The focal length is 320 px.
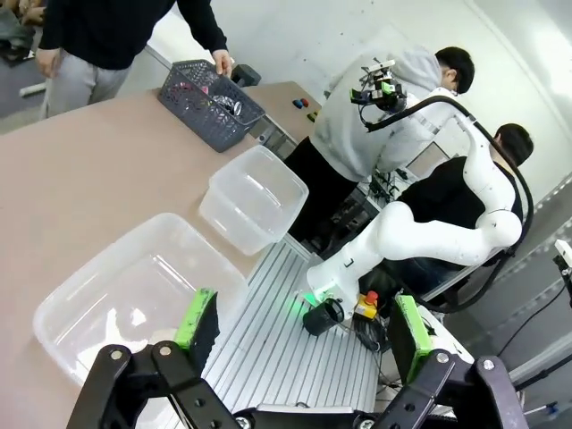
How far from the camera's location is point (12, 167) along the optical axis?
45.9 centimetres

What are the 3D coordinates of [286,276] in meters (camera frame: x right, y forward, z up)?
(0.001, 1.041, -0.186)

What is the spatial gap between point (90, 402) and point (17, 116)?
2.06 metres

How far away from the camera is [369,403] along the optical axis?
89.3 cm

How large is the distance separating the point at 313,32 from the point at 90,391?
312.8 centimetres

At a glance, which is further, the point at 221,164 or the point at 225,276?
the point at 221,164

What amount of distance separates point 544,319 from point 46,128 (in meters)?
3.23

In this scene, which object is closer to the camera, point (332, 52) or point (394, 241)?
point (394, 241)

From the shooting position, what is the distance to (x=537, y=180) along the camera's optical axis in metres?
2.63

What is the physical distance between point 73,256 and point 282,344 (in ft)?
1.93

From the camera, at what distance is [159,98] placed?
0.92 m

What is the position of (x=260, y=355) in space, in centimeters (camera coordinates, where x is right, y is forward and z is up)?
(-6.6, 77.9, -34.8)

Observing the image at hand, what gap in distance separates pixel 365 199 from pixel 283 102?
86.9 cm

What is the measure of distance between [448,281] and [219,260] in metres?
0.90

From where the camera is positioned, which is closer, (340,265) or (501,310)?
(340,265)

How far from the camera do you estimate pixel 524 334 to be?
212.9 cm

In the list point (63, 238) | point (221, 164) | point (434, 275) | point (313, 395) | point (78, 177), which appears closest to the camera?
point (63, 238)

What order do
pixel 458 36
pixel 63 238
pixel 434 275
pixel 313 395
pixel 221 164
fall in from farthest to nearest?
pixel 458 36 > pixel 434 275 > pixel 221 164 > pixel 313 395 > pixel 63 238

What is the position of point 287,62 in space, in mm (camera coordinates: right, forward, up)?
(11, 2841, 1494)

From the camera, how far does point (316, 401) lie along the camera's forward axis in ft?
2.56

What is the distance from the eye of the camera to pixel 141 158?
721 mm

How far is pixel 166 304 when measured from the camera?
540 mm

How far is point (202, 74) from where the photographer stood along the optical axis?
3.366 ft
